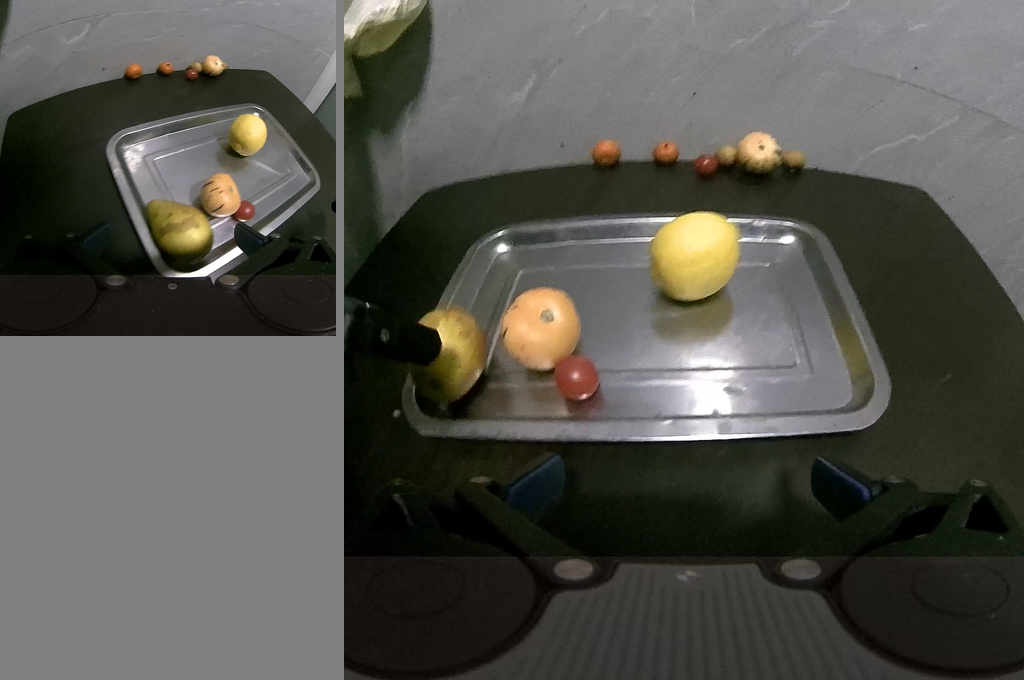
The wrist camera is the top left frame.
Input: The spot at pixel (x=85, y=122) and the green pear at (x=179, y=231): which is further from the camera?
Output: the spot at pixel (x=85, y=122)
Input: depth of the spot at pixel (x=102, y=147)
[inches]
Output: I'd estimate 10 in.
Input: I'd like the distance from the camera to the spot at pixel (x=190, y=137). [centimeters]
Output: Maybe 28 cm.
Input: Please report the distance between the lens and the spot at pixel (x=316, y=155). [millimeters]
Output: Its depth is about 309 mm.
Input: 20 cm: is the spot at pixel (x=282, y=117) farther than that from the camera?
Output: Yes.
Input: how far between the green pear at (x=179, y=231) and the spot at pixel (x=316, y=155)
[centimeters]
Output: It's about 35 cm.
